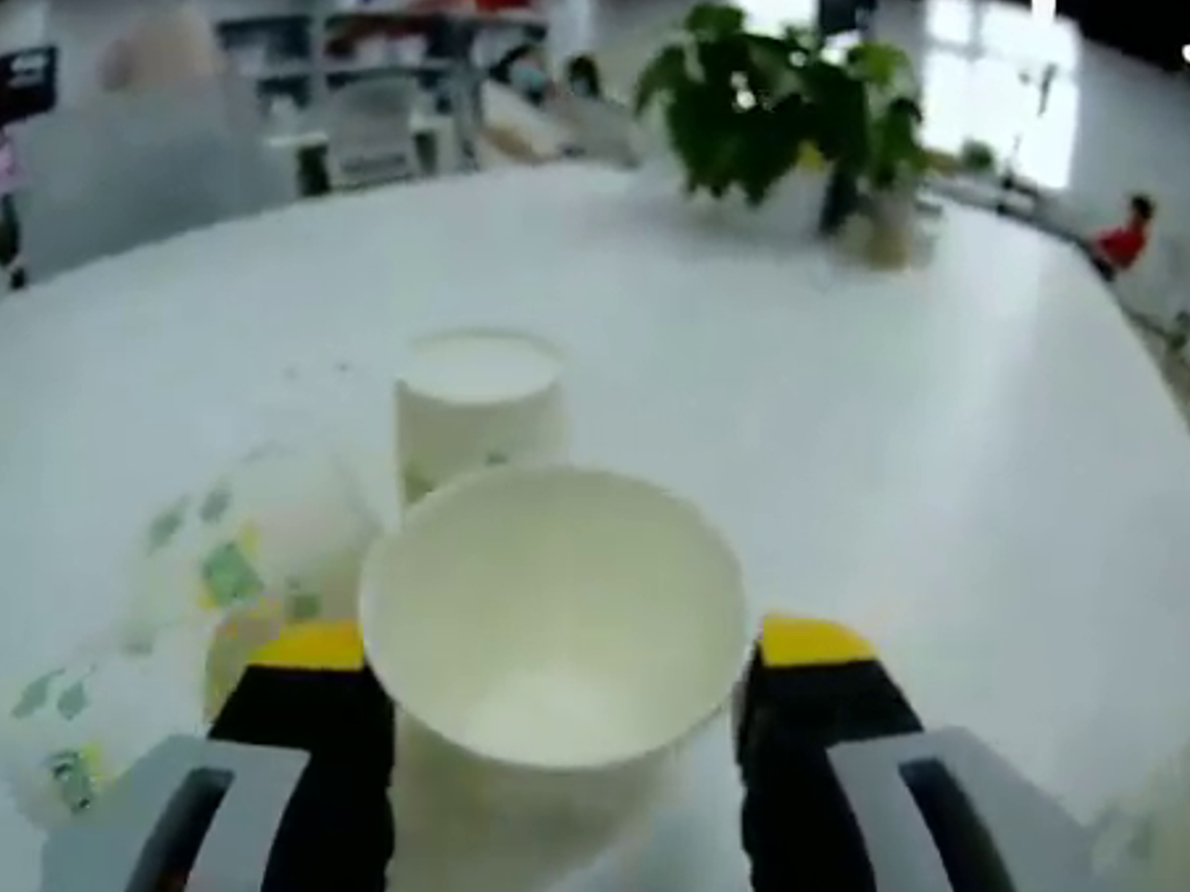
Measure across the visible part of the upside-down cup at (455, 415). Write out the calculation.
Real size: about 4.9 cm
Endpoints: (395, 421), (561, 407)
Apparent size = sqrt((561 - 395)^2 + (421 - 407)^2) = 167 px
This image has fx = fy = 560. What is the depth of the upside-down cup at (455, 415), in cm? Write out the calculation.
Distance from the camera = focal length * real size / apparent size = 560 * 4.9 / 167 = 16.4 cm
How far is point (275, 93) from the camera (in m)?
3.911
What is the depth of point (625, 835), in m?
0.114
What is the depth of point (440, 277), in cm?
49.6
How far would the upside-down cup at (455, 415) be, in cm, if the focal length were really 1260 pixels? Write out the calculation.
Distance from the camera = focal length * real size / apparent size = 1260 * 4.9 / 167 = 37.0 cm
